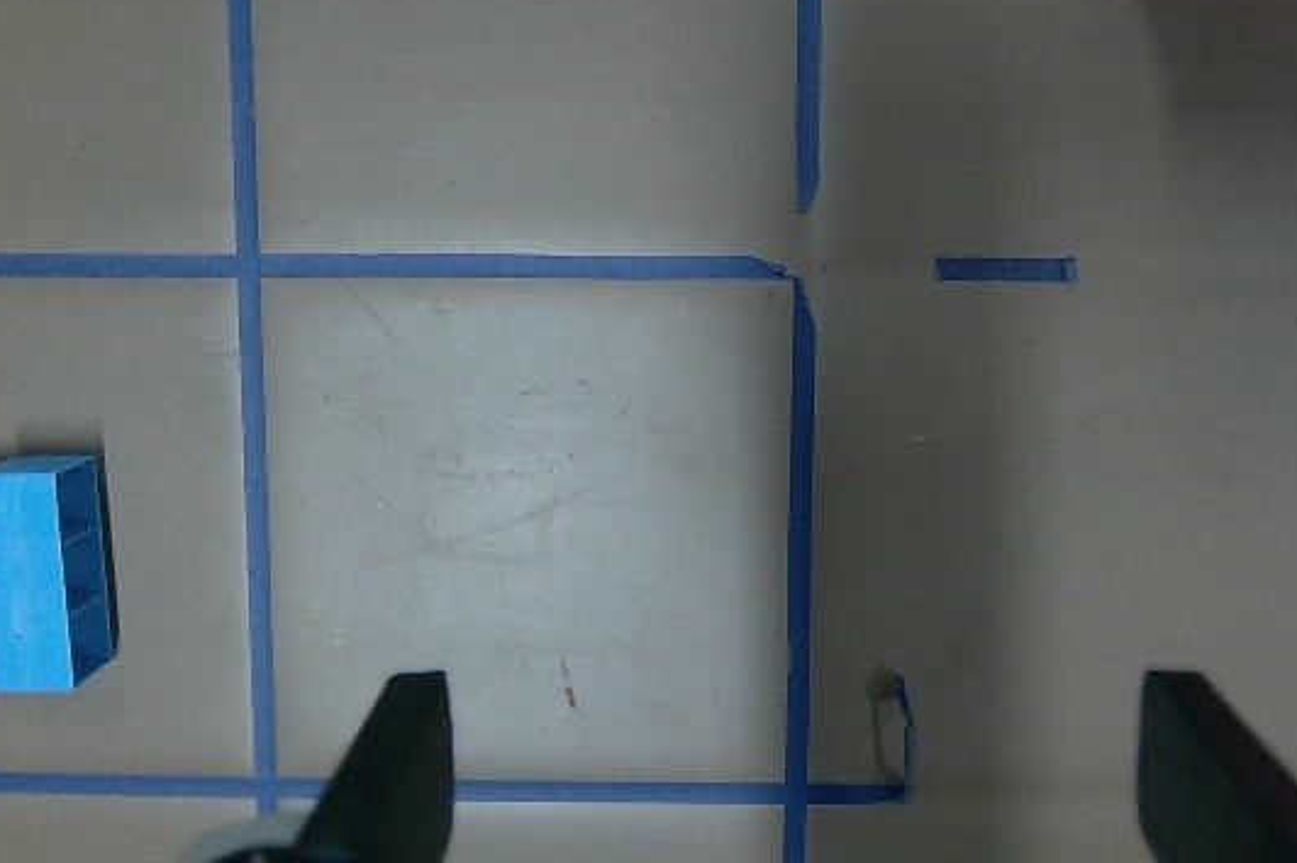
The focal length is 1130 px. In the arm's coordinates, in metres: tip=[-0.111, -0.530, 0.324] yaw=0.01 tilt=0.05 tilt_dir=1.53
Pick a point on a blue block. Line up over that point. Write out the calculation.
Blue block: pixel (40, 632)
Going straight down, the gripper lands at: (749, 368)
Error right in the picture ≈ -0.300 m
Error up in the picture ≈ -0.101 m
Picture right, in the arm's axes = (cos(yaw), sin(yaw)) = (cos(0.01), sin(0.01)) = (1.000, 0.010)
Picture up, in the arm's axes = (-sin(yaw), cos(yaw)) = (-0.010, 1.000)
Move = error right × picture right + error up × picture up = -0.300 × (1.000, 0.010) + (-0.101) × (-0.010, 1.000) = (-0.299, -0.104) m
Target = tip + move = (-0.111, -0.530) + (-0.299, -0.104) = (-0.410, -0.634) m
Distance to move = √((-0.299)² + (-0.104)²) = 0.317 m
Lined up before moving (within 0.02 m)? 0.317 ≥ 0.02, so no
